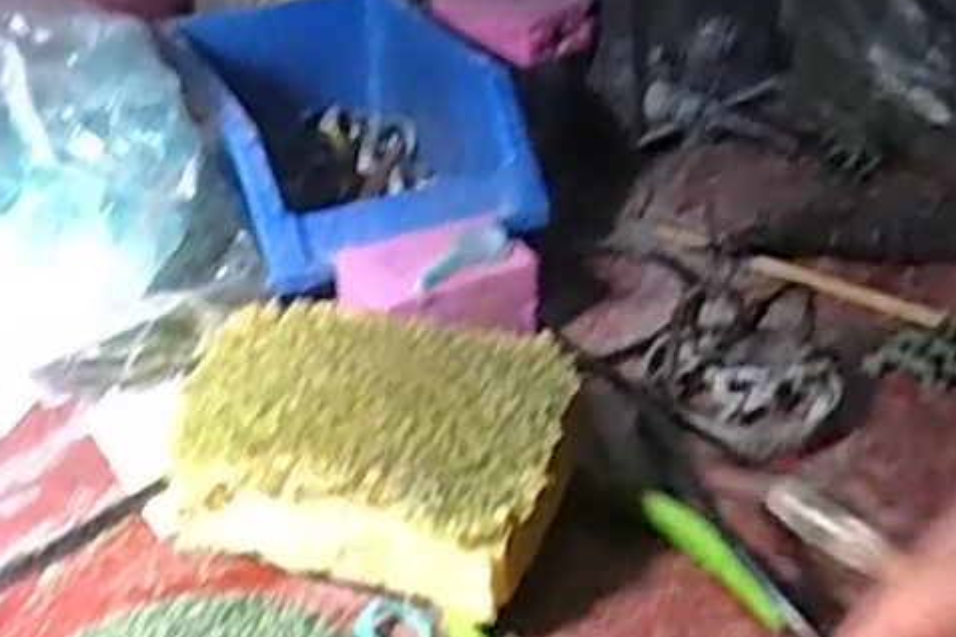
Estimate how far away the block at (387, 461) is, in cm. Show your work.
Endpoints: (179, 396), (564, 492)
Physical span ≈ 12.8 cm
Span in pixels = √((564 − 179)² + (492 − 396)²) = 397 px
Focal length ≈ 1320 px
Distance from the camera = focal length × physical span ÷ span in pixels = 1320 × 12.8 ÷ 397 = 42.6 cm
